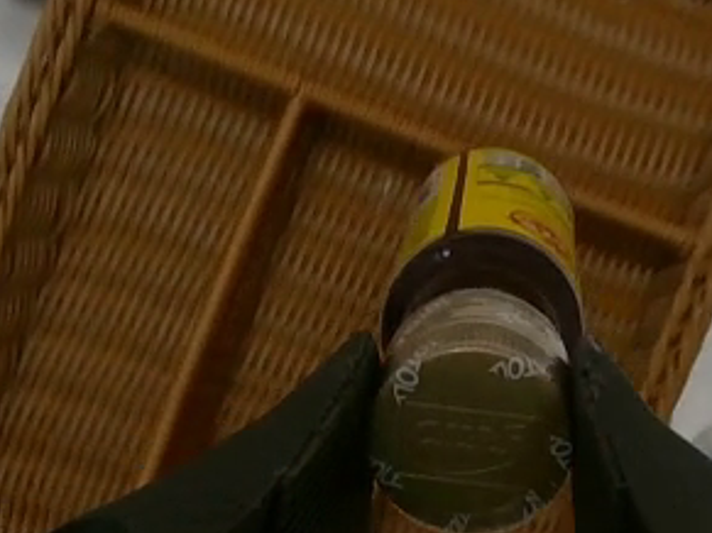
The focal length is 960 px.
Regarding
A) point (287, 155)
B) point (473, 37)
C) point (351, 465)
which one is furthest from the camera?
point (473, 37)

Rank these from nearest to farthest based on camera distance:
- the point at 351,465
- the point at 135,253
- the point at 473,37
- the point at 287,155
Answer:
the point at 351,465 → the point at 287,155 → the point at 473,37 → the point at 135,253

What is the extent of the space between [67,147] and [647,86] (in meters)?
0.257

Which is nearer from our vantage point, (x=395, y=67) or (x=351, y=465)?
(x=351, y=465)

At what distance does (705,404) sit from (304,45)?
0.250 meters

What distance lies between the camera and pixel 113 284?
46.8 cm

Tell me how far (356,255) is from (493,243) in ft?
0.918

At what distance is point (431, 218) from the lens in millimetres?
190

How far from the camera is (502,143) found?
432 mm

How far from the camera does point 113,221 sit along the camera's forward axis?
463 mm

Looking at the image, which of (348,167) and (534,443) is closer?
(534,443)

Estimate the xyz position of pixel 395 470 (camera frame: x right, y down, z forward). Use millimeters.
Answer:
(6, 28, 134)

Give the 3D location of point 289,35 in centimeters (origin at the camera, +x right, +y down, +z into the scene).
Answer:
(-2.9, -10.5, 44.4)

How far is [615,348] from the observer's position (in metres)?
0.431

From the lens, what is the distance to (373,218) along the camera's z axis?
446mm

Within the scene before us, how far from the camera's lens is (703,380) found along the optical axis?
1.421 ft

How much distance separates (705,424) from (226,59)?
26.9 centimetres

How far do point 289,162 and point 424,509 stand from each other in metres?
0.298

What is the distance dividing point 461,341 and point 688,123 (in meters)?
0.325

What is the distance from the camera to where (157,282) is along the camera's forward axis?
0.463 m

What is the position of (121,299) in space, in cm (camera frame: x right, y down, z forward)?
(-10.7, 1.5, 46.7)

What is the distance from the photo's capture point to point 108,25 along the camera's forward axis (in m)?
0.417

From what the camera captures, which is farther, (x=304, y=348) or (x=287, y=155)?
(x=304, y=348)
